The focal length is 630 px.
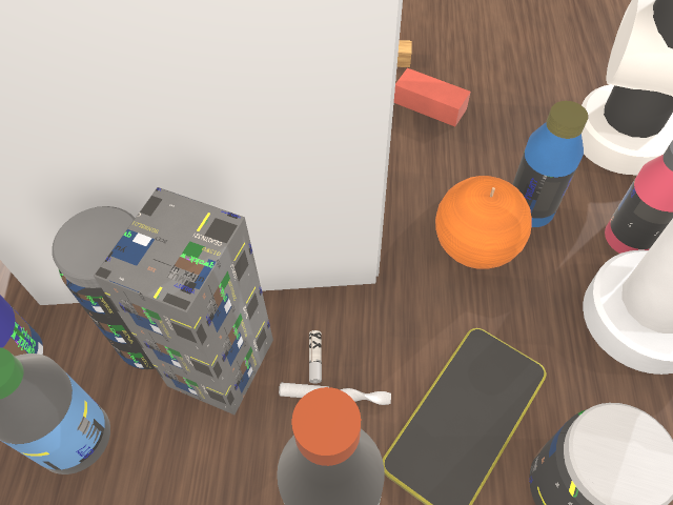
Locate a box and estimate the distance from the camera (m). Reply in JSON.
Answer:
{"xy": [191, 297], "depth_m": 0.359}

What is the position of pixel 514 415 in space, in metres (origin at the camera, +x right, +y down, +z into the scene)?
(0.141, 0.129, 0.498)

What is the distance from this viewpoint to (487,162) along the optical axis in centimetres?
64.9

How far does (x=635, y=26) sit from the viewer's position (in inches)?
20.98

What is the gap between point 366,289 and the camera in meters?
0.570

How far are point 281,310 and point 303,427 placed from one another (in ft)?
0.959

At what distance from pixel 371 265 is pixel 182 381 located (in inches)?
7.26

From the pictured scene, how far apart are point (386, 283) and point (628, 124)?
0.285m

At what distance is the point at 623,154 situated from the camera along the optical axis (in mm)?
613

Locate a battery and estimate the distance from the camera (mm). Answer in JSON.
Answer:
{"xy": [314, 357], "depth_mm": 524}

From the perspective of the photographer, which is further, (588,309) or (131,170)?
(588,309)

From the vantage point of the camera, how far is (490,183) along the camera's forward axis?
539mm

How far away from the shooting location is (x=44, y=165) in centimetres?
41.1

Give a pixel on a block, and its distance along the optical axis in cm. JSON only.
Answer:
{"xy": [404, 54], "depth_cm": 71.1}

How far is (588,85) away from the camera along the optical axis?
2.320 ft

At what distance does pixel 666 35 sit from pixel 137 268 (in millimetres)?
464

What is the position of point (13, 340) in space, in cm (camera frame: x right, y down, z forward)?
(-25.2, 6.8, 48.7)

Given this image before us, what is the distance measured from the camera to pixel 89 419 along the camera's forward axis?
461mm
